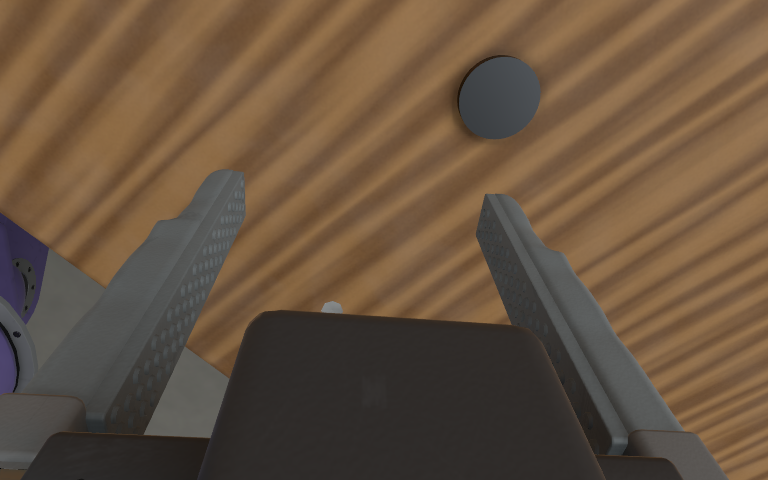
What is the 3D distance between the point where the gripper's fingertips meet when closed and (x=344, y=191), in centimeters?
12.7

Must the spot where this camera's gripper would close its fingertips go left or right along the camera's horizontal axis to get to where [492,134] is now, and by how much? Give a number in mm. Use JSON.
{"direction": "right", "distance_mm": 67}

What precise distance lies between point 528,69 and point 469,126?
0.136 ft

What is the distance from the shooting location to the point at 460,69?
0.259 meters

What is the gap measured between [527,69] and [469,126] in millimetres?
41

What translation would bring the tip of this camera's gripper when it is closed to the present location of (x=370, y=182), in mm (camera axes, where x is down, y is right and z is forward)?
(-22, -1, 122)

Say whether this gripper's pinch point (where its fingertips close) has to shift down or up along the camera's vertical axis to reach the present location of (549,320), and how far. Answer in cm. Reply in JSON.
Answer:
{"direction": "down", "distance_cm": 3.0}

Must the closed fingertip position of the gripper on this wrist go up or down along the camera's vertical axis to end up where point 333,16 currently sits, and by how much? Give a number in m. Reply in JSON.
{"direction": "up", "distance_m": 0.100}

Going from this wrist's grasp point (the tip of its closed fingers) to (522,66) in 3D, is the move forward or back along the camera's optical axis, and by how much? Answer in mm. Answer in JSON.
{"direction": "forward", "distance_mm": 86}

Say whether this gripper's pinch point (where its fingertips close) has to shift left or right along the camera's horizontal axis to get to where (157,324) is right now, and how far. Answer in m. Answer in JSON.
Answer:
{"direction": "left", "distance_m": 0.037}

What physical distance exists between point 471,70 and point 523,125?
43mm

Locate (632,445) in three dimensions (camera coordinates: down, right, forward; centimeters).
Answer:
(3.4, 4.1, 8.0)

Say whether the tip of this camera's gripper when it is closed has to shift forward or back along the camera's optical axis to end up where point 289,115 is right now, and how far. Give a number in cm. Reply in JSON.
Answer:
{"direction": "forward", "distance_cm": 10.0}

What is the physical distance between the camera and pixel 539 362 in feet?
0.156

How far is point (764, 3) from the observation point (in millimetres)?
249

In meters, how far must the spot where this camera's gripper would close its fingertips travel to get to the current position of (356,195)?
0.127

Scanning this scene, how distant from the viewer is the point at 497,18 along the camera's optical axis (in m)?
0.248

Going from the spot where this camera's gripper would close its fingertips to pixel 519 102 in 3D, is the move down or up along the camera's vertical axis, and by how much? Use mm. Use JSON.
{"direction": "up", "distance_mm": 62}

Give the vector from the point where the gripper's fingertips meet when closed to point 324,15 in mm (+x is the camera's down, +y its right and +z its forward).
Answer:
(-100, -23, 76)

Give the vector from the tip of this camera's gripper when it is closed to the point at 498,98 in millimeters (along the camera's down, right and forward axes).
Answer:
(-64, 68, 94)
